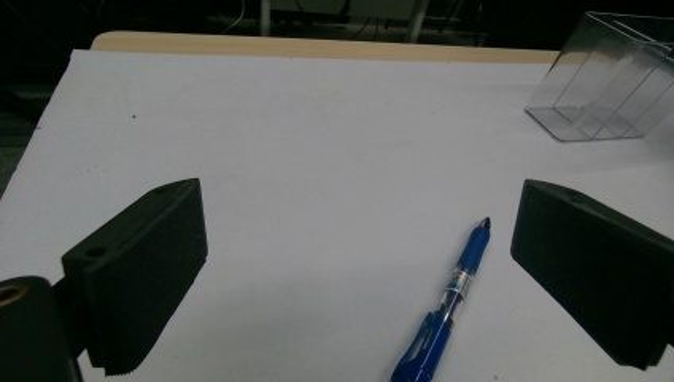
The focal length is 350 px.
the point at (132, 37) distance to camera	15.3 inches
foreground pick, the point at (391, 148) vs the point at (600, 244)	the point at (600, 244)
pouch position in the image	not found
